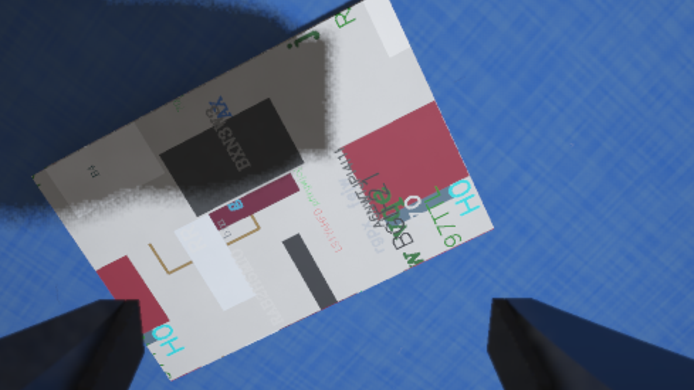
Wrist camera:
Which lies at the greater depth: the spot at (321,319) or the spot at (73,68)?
the spot at (321,319)
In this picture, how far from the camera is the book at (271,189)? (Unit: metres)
approximately 0.353 m
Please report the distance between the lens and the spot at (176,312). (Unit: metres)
approximately 0.372 m
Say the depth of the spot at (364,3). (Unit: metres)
approximately 0.325 m
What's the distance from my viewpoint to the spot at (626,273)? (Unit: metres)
approximately 0.400 m
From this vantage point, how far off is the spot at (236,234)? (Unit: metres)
approximately 0.360 m
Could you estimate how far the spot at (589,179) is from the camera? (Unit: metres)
approximately 0.380 m
